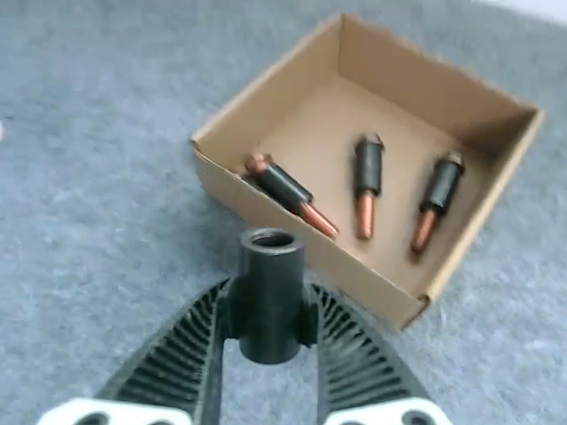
<question>How much distance separates the camera from the surface at (229, 201)?</question>
<answer>24.7 cm</answer>
<question>How much distance separates the camera from the surface at (223, 318)?</question>
<answer>11.1 cm</answer>
<question>How much distance separates the camera from the surface at (374, 112)?</question>
<answer>30.5 cm</answer>
<question>How much distance separates the camera from the surface at (296, 138)?</question>
<answer>29.0 cm</answer>
<question>How much distance separates the camera from the surface at (313, 273)?</question>
<answer>24.0 cm</answer>
<question>How much distance separates the camera from the surface at (112, 392)?</question>
<answer>7.7 cm</answer>
<question>Has the surface at (252, 405) got more than 12 cm of space between it and the camera?</question>
<answer>yep</answer>
<question>Measure the surface at (313, 273) to the surface at (223, 318), straight line.</question>
<answer>13.3 cm</answer>
